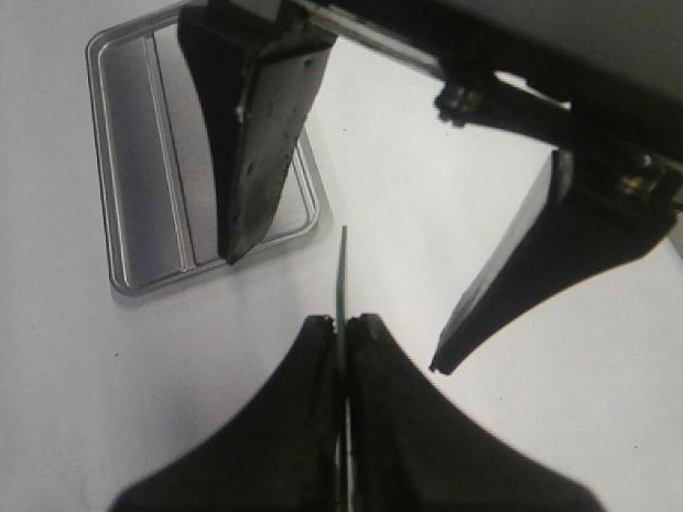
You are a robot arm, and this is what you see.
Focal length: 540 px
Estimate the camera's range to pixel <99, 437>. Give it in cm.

33.2 centimetres

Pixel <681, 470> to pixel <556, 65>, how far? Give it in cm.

25.7 centimetres

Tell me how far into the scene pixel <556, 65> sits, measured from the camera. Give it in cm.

9.5 centimetres

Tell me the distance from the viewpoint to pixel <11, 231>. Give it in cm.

39.7 centimetres

